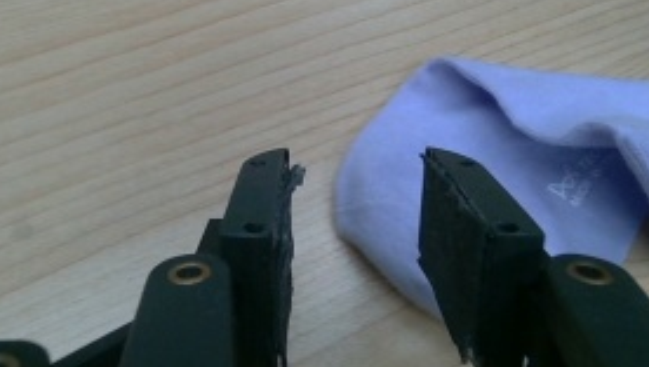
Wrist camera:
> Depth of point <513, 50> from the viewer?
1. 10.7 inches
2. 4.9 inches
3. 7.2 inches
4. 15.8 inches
3. 7.2 inches
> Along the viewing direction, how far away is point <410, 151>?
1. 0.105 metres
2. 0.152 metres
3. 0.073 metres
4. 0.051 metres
2. 0.152 metres
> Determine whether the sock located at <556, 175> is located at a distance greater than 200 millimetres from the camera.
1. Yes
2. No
2. No
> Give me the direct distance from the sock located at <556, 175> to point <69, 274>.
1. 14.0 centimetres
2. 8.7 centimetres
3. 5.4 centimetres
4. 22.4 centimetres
1. 14.0 centimetres
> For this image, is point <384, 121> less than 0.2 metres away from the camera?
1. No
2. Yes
2. Yes
